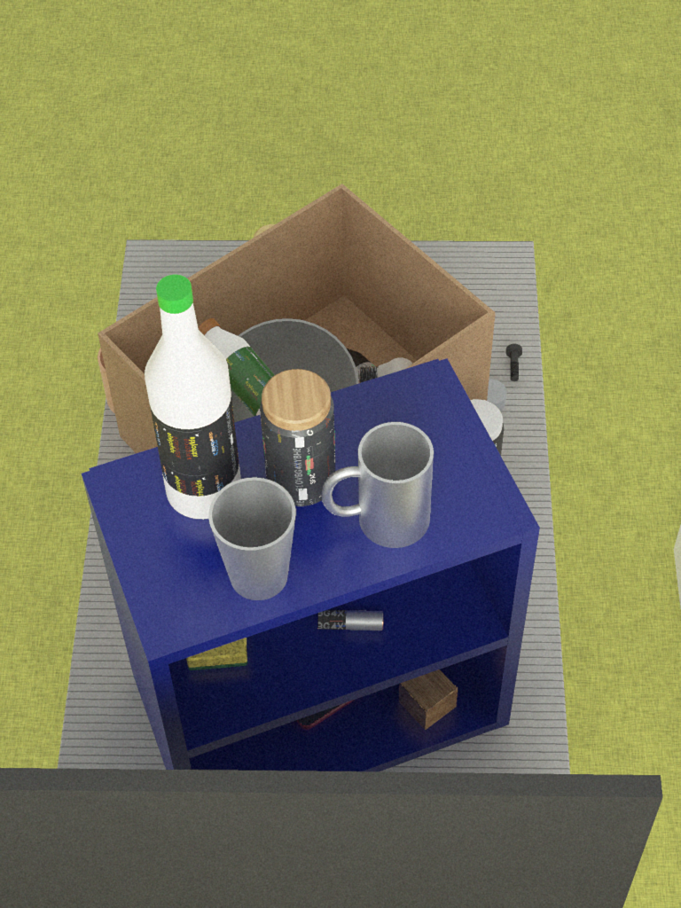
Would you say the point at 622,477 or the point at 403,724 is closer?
the point at 403,724

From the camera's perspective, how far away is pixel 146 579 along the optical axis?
1548 mm

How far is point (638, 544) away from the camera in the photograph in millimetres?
3104

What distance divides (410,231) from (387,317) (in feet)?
4.515

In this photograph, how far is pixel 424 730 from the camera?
1907 millimetres

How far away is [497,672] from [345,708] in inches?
7.99

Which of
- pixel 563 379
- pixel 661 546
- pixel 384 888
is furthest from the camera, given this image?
pixel 563 379

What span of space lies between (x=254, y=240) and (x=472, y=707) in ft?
2.181

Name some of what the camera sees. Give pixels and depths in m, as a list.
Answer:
- cup (254, 526): 1.530 m
- mug (387, 500): 1.498 m

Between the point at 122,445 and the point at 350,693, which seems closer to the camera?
the point at 350,693

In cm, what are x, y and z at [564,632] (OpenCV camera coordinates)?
(41.8, 33.3, 299.3)

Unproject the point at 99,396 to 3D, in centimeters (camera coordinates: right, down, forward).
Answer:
(-50.0, -11.9, 333.4)

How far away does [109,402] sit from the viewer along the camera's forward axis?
220.0 centimetres

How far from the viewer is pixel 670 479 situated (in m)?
3.191

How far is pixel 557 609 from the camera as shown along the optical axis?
6.628ft

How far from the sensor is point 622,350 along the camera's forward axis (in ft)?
11.101

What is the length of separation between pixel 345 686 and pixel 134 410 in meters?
0.542

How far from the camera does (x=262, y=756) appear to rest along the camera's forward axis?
1.890 meters
